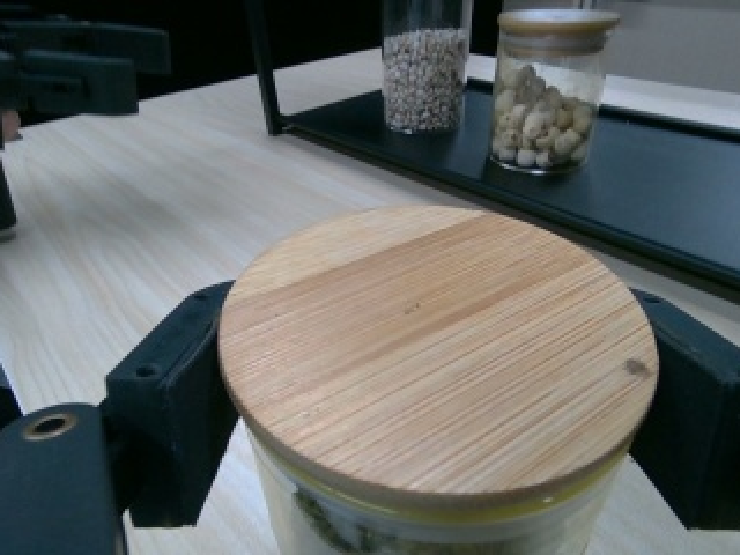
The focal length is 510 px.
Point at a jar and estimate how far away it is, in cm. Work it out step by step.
Pixel: (438, 348)
Endpoints: (225, 380), (655, 380)
Span in pixels = 655 - 225 = 430 px
True span ≈ 5.8 cm
Distance from the camera = focal length × true span / span in pixels = 510 × 5.8 / 430 = 6.9 cm
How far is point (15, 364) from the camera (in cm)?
22.3
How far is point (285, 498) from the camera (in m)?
0.069
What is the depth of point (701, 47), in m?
1.531
